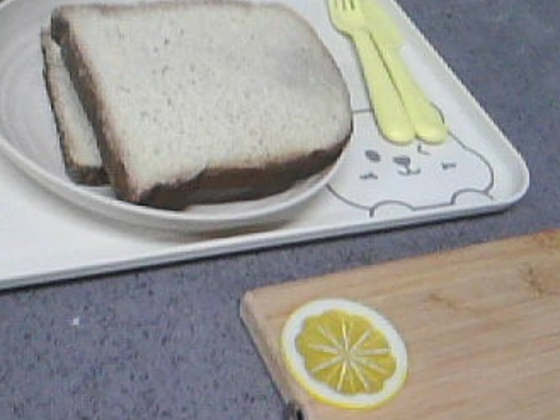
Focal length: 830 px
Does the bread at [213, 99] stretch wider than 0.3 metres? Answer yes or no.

No.

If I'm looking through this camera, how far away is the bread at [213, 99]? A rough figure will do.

Approximately 41 centimetres.

